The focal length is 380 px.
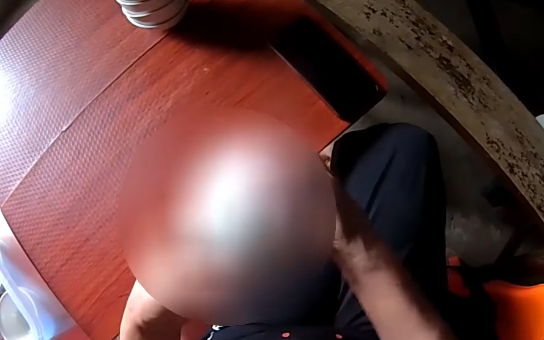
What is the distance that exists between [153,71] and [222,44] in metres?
0.109

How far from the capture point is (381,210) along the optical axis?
0.474m

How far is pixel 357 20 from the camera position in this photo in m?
0.582

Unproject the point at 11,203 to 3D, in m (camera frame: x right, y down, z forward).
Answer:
(-0.431, 0.035, 0.514)

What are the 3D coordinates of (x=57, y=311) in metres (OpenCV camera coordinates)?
(-0.364, 0.220, 0.526)

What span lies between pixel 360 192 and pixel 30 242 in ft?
1.672

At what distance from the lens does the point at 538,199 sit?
525 millimetres

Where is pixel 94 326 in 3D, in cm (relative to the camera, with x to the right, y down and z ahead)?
(-26.3, 21.9, 47.3)

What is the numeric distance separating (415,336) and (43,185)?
21.97 inches

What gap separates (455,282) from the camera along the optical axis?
2.511ft

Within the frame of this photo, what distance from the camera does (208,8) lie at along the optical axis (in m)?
0.555

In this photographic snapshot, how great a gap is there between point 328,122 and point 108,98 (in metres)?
0.331

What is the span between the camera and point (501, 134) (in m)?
0.544

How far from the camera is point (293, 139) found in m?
0.514

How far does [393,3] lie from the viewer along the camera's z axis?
1.929 ft

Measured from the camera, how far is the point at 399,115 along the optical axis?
109.9cm

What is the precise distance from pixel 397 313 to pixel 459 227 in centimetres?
85.4
